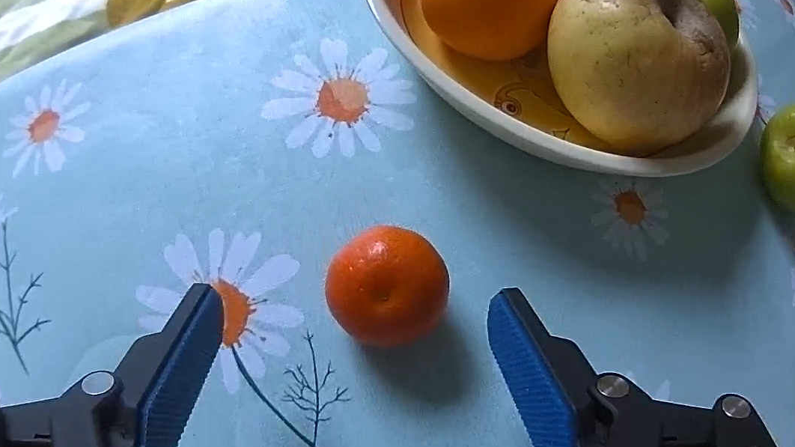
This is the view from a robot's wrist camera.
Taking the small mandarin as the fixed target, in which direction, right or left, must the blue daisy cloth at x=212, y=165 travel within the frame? Right.
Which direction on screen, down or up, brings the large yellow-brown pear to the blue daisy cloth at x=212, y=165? Down.
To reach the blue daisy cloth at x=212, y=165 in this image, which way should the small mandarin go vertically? Up.
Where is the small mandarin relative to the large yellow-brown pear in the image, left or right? Left.
